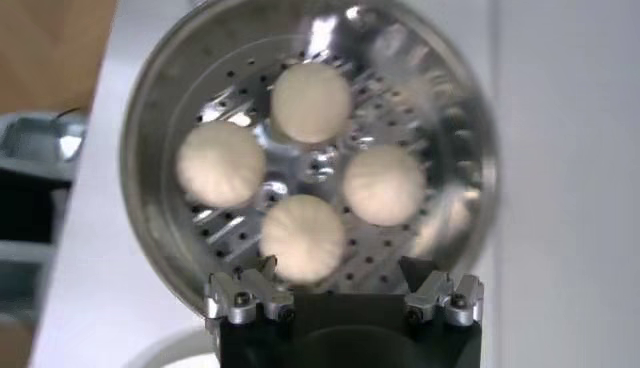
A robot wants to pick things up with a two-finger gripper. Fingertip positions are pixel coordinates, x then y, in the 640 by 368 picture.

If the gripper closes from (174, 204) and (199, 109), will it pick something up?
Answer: No

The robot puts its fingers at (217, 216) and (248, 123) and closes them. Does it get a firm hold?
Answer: Yes

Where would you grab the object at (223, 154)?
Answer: [[206, 211], [249, 126]]

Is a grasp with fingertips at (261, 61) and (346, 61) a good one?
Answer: No

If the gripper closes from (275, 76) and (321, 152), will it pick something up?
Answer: Yes

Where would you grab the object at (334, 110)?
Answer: [[265, 98], [355, 117]]

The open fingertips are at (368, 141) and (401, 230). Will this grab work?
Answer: Yes

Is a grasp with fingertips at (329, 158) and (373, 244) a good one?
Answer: No

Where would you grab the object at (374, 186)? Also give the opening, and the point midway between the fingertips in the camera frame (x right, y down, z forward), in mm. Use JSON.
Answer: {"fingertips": [[359, 143], [403, 229]], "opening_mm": 90, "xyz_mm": [54, 1, 306]}

